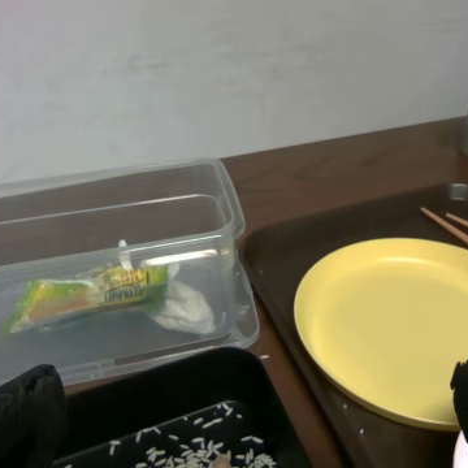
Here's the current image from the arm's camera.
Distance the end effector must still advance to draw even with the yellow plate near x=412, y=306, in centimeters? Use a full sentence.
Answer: The along-axis distance from the fingertips to the yellow plate near x=412, y=306 works out to 21 cm.
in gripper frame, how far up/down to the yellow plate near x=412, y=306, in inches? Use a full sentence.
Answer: The up/down move of the end effector in its own frame that lines it up with the yellow plate near x=412, y=306 is 5 in down.
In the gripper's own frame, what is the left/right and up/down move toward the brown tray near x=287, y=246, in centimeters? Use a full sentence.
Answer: To line the gripper up with the brown tray near x=287, y=246 in its own frame, it should move 3 cm right and 12 cm down.
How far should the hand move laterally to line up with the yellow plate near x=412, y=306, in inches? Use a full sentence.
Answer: Measured left/right from the fingertips, the yellow plate near x=412, y=306 sits 5 in right.
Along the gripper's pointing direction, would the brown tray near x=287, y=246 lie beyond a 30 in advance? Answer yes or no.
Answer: No.
